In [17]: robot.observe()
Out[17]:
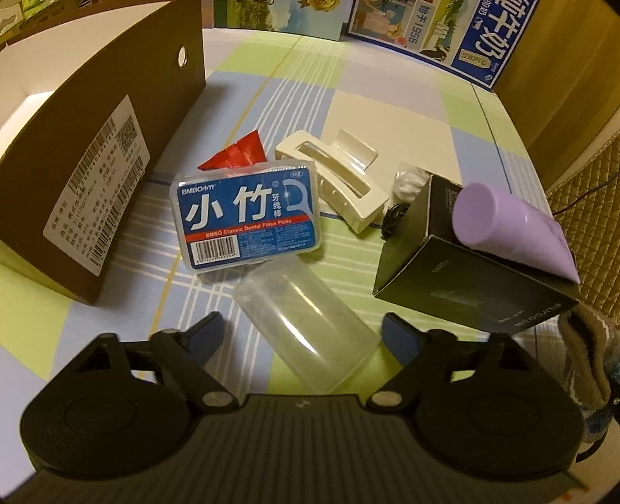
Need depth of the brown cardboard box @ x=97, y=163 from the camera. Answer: It's 132 mm away.
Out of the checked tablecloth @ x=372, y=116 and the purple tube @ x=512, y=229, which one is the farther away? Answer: It would be the checked tablecloth.
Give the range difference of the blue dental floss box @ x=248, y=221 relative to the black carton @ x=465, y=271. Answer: My estimate is 29 mm.
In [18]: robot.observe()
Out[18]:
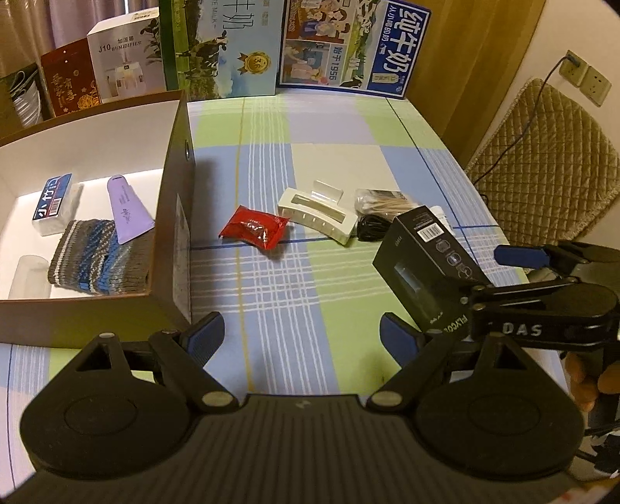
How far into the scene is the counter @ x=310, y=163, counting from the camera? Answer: Somewhere near 399 mm.
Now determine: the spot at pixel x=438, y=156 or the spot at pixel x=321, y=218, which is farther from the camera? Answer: The farther one is the spot at pixel x=438, y=156.
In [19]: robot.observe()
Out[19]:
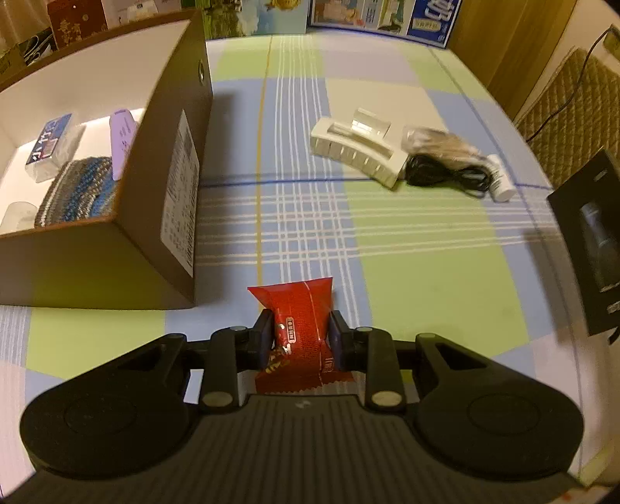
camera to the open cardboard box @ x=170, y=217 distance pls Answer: It's about 153 mm away.
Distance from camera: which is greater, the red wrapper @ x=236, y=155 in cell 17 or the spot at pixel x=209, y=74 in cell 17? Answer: Probably the spot at pixel x=209, y=74 in cell 17.
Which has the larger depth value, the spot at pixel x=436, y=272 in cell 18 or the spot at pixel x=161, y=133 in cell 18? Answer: The spot at pixel x=161, y=133 in cell 18, it's more distant.
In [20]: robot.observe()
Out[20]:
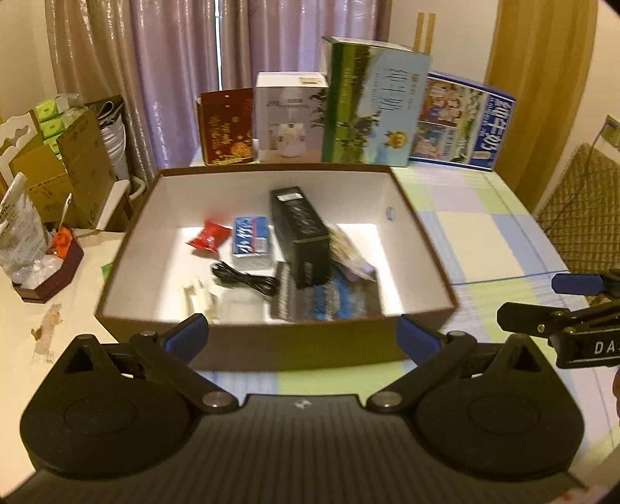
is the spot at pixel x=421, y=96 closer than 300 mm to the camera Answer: No.
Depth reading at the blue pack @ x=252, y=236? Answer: 413 mm, roughly.
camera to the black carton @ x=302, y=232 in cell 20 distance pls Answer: That's 330 mm.
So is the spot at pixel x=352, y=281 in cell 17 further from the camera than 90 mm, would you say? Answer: Yes.
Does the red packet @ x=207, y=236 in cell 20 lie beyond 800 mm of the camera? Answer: No.
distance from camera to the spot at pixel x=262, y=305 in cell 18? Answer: 275 mm, roughly.
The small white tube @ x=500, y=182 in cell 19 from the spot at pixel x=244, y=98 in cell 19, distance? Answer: Looks like 300 mm.
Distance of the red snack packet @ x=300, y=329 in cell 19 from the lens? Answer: 138 mm, roughly.
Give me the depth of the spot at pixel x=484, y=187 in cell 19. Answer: I'd estimate 249 mm.
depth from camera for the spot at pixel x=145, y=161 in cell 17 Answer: 192 mm.
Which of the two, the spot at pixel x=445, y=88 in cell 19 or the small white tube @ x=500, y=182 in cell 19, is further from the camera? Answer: The spot at pixel x=445, y=88 in cell 19 is deeper.
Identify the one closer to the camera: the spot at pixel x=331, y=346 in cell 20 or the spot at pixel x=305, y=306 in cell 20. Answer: The closer one is the spot at pixel x=331, y=346 in cell 20.
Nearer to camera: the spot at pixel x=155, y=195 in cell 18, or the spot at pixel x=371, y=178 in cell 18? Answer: Should be the spot at pixel x=155, y=195 in cell 18.
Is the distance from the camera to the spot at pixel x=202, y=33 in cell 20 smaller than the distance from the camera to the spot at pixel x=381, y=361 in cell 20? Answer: No.
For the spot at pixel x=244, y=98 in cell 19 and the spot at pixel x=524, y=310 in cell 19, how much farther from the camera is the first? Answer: Around 100 mm, I think.
